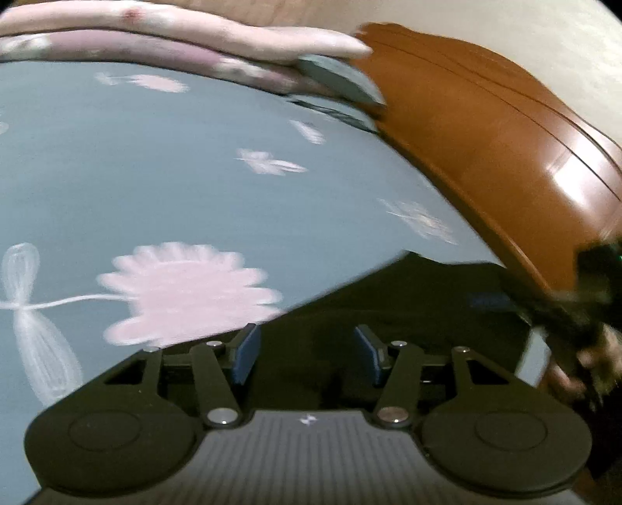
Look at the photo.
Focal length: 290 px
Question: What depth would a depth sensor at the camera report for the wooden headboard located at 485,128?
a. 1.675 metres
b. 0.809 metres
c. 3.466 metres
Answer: b

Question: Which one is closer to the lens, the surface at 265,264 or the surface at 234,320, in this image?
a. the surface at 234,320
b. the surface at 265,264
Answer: a

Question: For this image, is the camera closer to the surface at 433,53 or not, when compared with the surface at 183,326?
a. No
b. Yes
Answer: a

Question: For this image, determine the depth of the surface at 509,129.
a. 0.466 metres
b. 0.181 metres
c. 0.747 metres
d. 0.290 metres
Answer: c

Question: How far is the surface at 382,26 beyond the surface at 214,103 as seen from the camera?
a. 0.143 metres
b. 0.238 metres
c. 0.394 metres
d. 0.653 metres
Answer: d

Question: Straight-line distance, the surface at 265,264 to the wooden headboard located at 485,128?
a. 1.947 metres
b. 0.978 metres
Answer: b

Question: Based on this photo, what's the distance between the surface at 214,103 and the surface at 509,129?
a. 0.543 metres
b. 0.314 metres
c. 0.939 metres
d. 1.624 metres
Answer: c

